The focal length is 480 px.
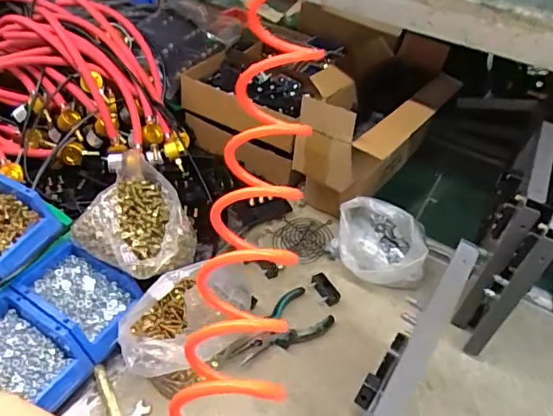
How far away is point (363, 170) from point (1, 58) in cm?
69.2

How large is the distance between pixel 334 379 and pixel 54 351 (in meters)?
0.368

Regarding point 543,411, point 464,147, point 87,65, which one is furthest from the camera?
point 464,147

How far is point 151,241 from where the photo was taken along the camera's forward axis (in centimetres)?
67.0

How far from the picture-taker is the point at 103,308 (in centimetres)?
64.4

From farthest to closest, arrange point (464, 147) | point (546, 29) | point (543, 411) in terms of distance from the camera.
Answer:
point (464, 147) > point (543, 411) > point (546, 29)

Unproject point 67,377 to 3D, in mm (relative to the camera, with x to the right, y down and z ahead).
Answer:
(-260, 209, 585)

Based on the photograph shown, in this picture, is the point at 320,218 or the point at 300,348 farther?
the point at 320,218

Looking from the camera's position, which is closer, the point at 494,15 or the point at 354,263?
the point at 494,15

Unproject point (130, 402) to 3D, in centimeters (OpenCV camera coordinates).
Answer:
(-18.6, 24.6, 60.6)

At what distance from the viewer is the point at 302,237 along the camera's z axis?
2.739 ft

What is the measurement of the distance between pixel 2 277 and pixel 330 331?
0.455m

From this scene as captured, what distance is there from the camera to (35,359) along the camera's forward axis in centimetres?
58.5

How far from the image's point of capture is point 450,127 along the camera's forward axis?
102.4 cm

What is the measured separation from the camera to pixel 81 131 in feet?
2.728

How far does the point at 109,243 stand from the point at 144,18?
554mm

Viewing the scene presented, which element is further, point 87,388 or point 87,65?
point 87,65

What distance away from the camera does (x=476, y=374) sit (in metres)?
0.692

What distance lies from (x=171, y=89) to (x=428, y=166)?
0.568 m

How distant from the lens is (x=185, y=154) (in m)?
0.890

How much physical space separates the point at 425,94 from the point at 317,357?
0.481 meters

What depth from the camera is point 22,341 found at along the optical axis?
1.940 feet

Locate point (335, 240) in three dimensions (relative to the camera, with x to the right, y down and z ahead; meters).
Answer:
(0.097, 0.053, 0.815)
